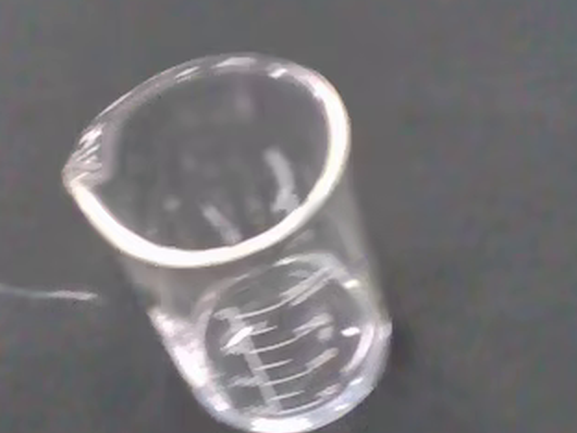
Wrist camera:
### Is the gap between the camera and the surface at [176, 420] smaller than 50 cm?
Yes.

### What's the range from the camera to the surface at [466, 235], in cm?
36.6 cm.

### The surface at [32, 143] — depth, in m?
0.430 m.

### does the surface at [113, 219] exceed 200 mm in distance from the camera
Yes.

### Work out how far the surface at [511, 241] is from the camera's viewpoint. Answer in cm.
36.1 cm.

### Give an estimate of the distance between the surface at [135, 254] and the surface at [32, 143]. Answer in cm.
17.9 cm.

